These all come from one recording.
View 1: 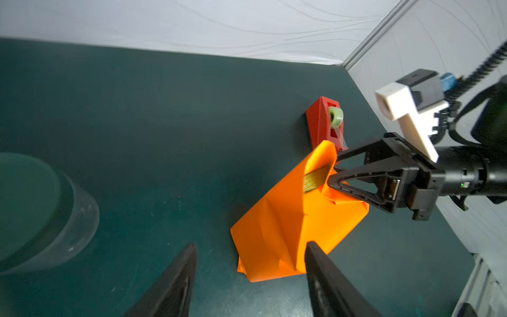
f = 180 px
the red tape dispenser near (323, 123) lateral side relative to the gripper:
right
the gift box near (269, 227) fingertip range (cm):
9.4
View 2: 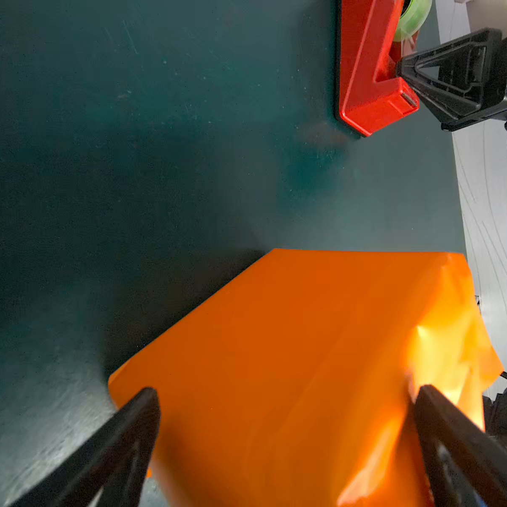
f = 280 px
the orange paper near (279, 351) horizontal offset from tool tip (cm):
left by 0.3
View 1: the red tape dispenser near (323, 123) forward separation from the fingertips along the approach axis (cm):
34.4
